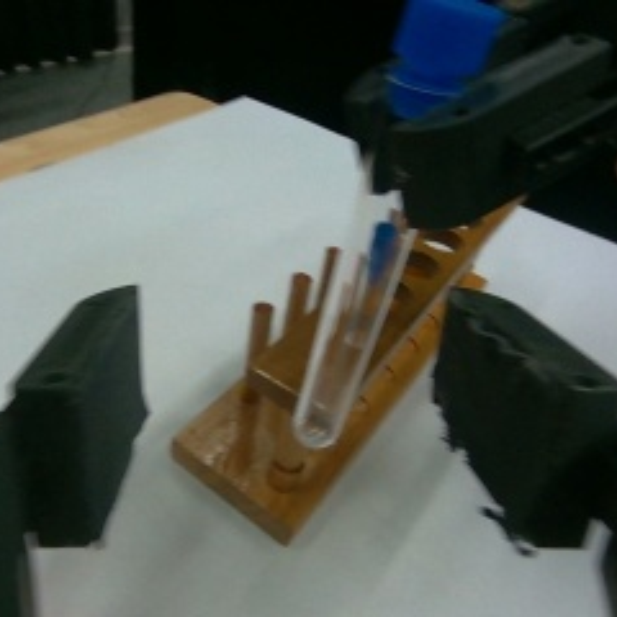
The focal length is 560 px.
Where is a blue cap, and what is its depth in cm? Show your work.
Location: (448, 29)
Opposite edges: (397, 38), (472, 73)
Size in the image = √((472 - 397)² + (73 - 38)²) = 83 px
Actual size ≈ 1.5 cm
Depth = focal length · actual size / size in the image = 560 · 1.5 / 83 = 10.1 cm
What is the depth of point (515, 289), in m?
0.404
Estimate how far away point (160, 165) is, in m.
0.485
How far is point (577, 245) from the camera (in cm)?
46.4
